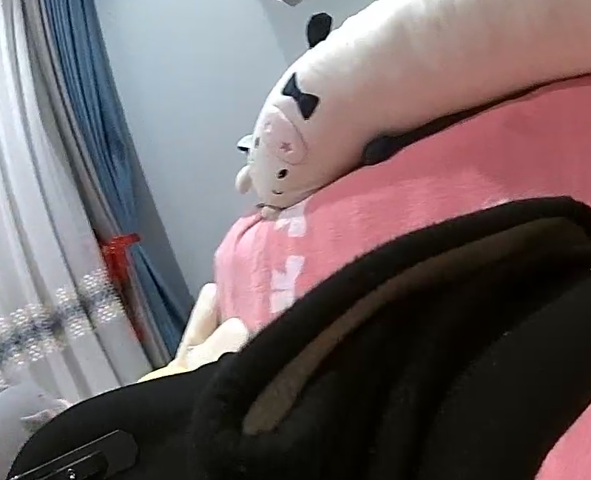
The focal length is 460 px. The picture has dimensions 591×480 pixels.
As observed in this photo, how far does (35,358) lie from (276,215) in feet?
2.25

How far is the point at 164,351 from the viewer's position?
1158 mm

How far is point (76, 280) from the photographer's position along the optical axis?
109.0 cm

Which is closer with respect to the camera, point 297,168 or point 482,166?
point 482,166

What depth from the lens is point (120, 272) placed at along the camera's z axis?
1162 millimetres

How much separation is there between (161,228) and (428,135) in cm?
86.0

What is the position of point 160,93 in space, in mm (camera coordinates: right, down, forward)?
(-369, -400, 1154)

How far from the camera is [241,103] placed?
1.00 m

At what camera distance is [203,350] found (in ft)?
2.80

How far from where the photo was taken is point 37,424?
0.61 m

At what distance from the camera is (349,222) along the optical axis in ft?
2.29

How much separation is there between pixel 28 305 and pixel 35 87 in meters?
0.63

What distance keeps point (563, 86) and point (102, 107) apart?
1.16 m

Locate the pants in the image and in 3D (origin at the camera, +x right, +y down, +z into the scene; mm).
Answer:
(408, 384), at (18, 23, 69)

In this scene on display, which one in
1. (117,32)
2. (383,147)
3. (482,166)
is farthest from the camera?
(117,32)

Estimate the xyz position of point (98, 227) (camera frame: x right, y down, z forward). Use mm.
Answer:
(-535, -54, 1164)

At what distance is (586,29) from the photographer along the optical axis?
16.19 inches

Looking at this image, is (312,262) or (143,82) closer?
(312,262)
